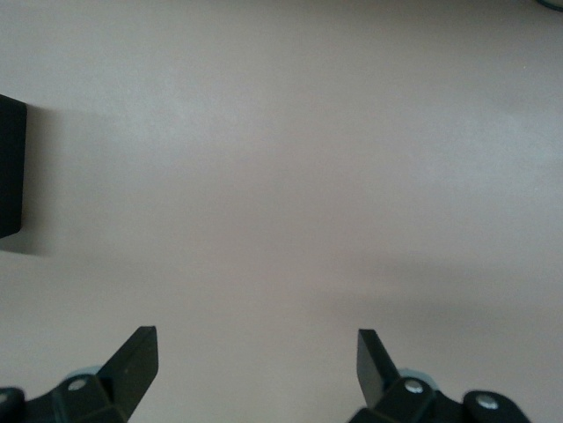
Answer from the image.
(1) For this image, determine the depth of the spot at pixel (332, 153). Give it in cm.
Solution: Roughly 55.8 centimetres.
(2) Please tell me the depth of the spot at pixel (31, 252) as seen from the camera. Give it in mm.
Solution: Its depth is about 594 millimetres.
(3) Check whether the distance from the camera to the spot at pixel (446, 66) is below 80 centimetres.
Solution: Yes.
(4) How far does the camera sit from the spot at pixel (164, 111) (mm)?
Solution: The camera is 557 millimetres from the spot at pixel (164, 111).
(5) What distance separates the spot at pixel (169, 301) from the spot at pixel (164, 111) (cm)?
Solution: I'd say 32.5 centimetres.
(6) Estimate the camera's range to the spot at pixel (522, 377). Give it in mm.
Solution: 594 millimetres from the camera.
